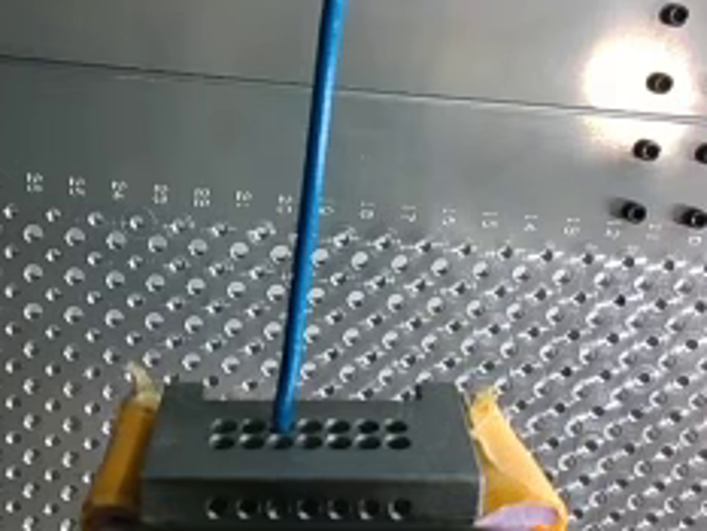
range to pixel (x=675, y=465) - 492 millimetres
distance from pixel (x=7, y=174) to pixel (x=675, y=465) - 370 millimetres
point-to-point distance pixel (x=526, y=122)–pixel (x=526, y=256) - 65 millimetres
